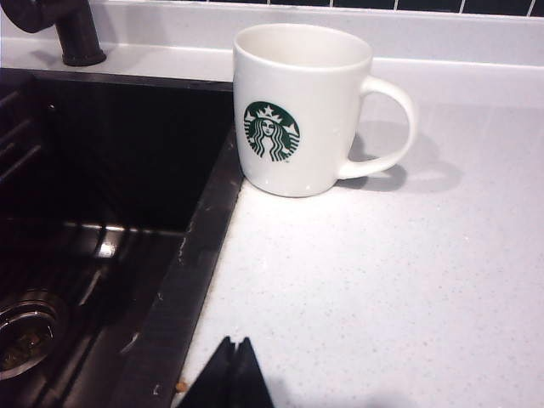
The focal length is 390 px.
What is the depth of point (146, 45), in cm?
52.0
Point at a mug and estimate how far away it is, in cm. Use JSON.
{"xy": [303, 78], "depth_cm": 21.1}
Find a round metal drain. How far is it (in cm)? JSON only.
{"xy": [32, 320], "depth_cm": 44.0}
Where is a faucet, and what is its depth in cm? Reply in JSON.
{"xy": [32, 16], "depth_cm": 37.9}
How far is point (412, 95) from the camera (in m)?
0.412
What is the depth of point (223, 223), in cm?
24.5
